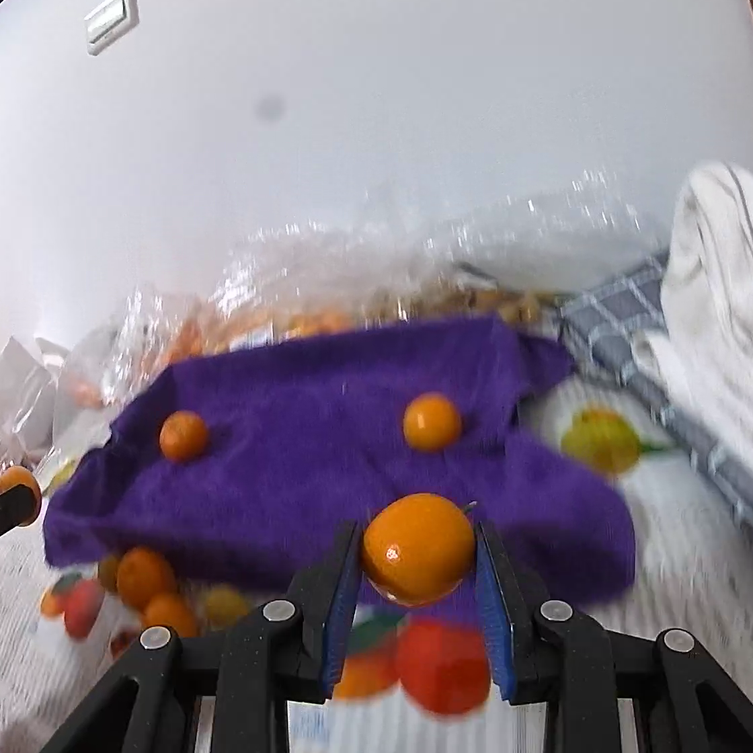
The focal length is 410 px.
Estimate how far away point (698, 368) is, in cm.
19.7
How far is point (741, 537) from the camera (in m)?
0.16
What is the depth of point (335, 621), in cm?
7.7
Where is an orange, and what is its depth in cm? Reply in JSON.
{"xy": [417, 550], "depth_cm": 10.2}
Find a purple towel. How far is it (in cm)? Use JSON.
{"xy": [302, 481], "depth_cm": 25.3}
